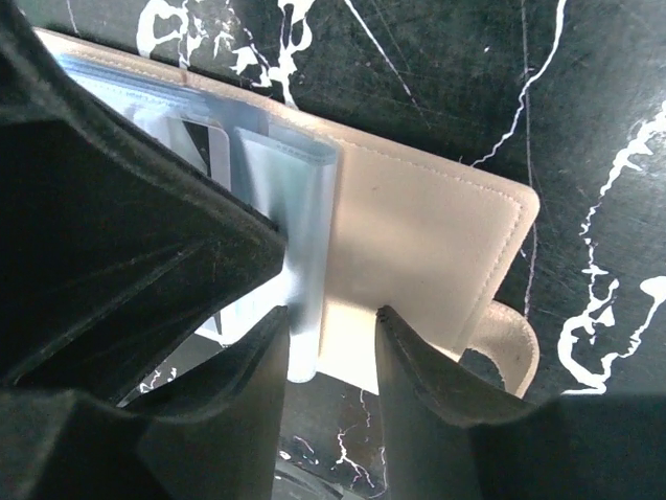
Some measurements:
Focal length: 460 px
- Looking down from my wrist, is the card holder seen at (405, 225) off to my left?
- No.
